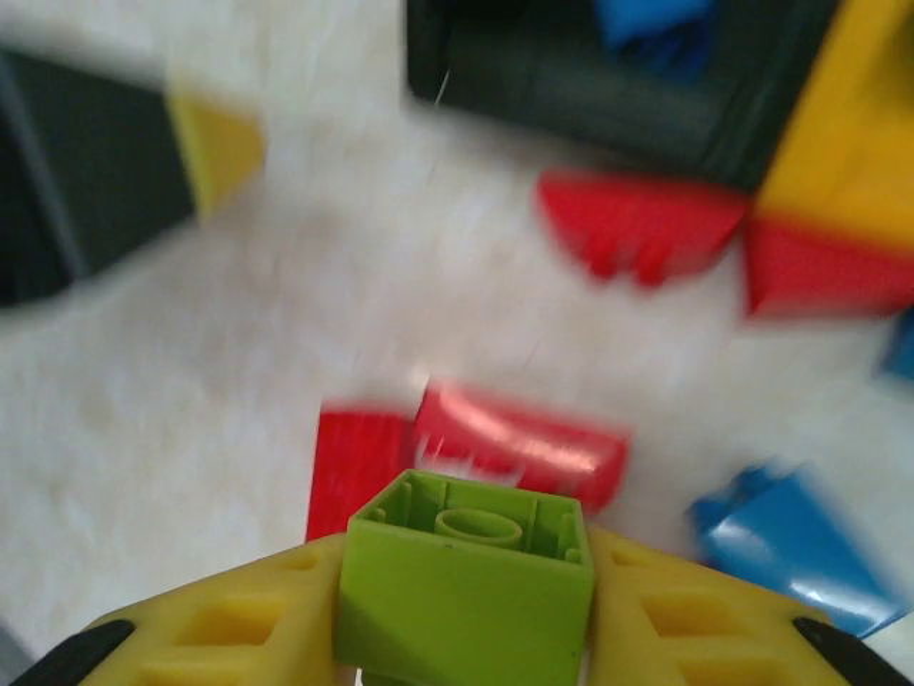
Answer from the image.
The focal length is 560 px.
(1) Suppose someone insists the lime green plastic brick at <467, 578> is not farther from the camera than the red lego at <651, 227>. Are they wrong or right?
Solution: right
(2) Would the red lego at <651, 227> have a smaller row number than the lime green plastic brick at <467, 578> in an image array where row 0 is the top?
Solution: yes
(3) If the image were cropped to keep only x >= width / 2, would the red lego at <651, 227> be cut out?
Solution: no
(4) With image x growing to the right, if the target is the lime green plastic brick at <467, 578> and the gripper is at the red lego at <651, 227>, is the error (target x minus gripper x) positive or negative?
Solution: negative
